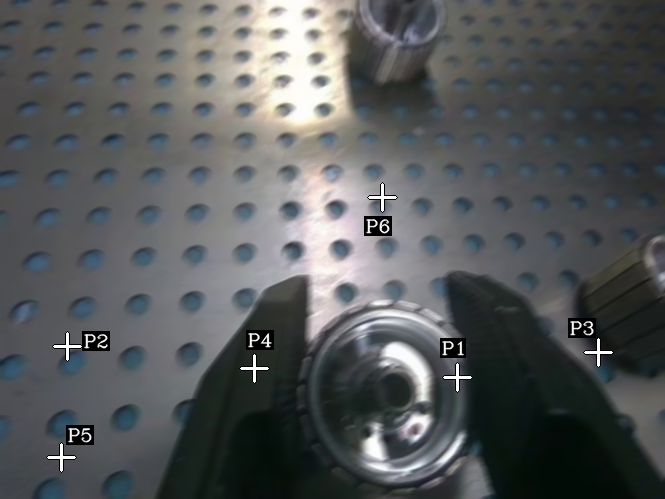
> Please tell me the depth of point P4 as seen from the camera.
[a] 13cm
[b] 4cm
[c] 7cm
c
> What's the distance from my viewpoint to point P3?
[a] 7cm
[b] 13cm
b
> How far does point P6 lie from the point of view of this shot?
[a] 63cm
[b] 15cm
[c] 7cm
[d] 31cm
b
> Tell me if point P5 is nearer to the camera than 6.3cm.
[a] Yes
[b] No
b
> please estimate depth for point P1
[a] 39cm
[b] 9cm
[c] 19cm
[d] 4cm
b
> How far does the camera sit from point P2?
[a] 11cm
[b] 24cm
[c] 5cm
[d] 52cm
a
